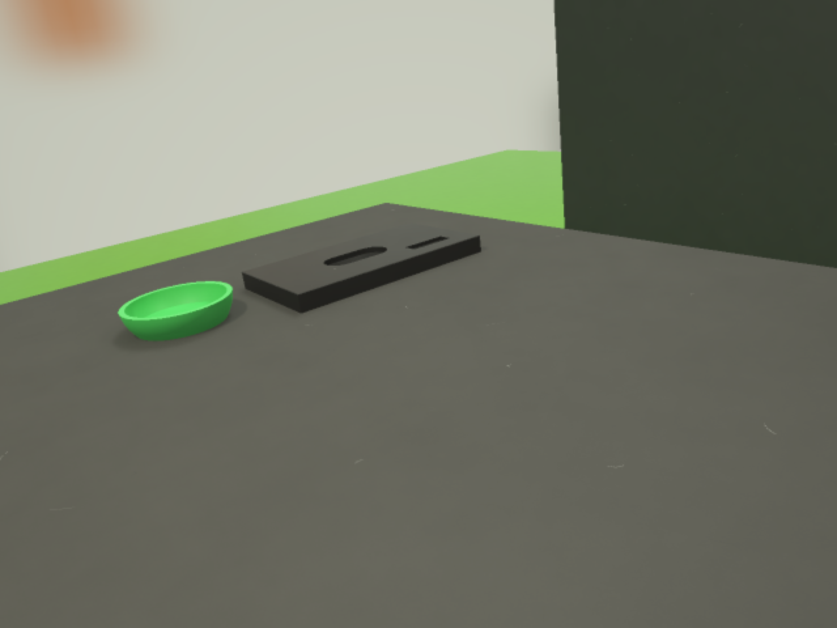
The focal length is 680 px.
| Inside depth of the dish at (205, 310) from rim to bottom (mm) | 14mm |
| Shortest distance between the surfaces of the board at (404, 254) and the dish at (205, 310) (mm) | 26mm |
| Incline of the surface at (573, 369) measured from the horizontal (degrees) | 0° |
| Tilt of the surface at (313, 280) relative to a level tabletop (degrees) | 0° |
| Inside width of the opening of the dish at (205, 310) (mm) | 72mm |
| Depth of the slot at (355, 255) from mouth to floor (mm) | 5mm |
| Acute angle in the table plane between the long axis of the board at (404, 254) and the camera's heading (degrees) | 55° |
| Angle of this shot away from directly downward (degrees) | 70° |
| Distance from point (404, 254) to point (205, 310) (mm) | 163mm |
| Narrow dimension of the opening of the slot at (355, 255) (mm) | 29mm |
